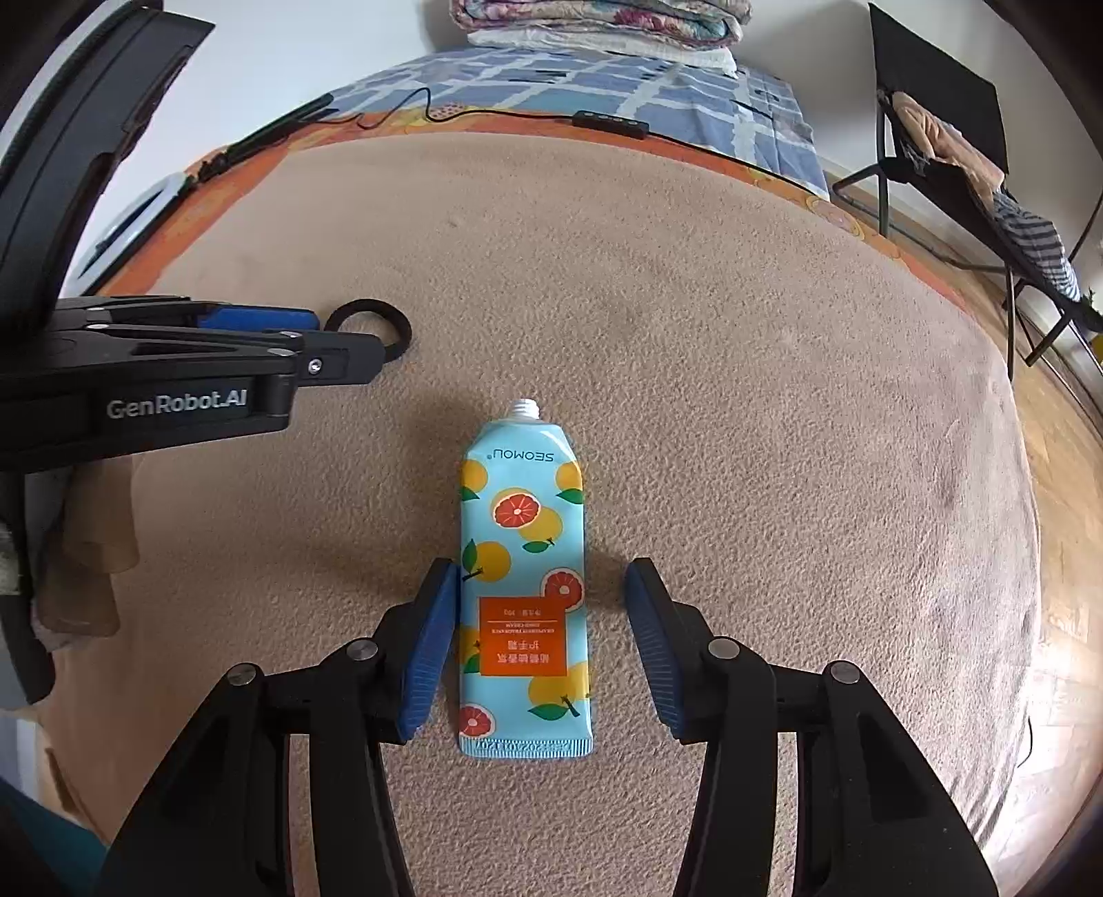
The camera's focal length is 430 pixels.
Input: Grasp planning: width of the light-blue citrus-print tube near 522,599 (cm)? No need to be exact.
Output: The light-blue citrus-print tube near 522,599: about 3 centimetres.
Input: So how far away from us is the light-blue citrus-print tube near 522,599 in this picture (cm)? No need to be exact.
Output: It's about 11 centimetres away.
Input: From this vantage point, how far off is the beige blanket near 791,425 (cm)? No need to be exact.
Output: That's 14 centimetres.
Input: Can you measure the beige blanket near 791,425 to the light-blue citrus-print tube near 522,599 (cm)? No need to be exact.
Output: approx 12 centimetres
